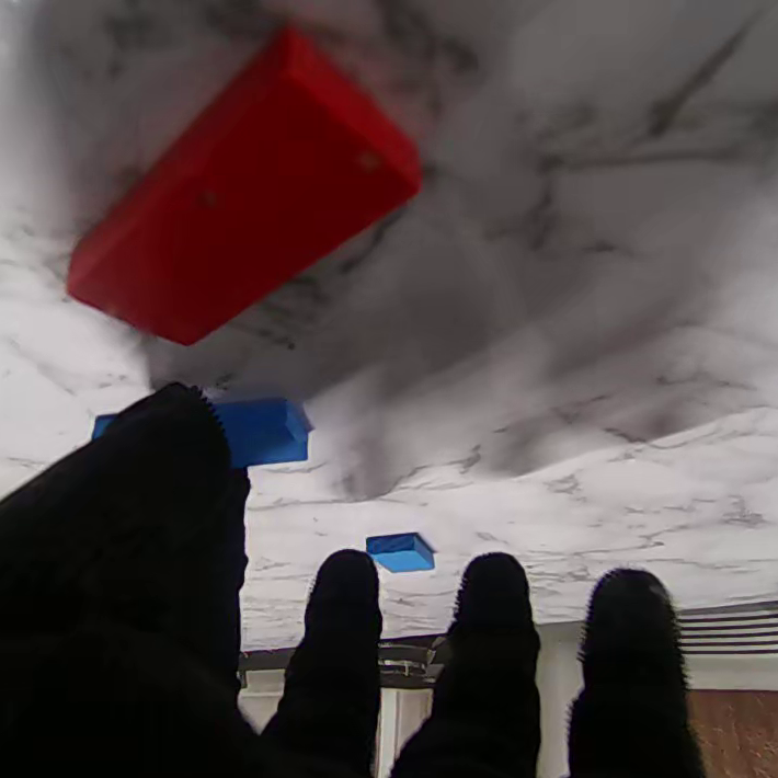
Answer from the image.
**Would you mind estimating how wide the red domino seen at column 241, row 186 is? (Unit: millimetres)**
around 20 mm

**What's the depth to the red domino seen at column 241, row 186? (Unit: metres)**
around 0.06 m

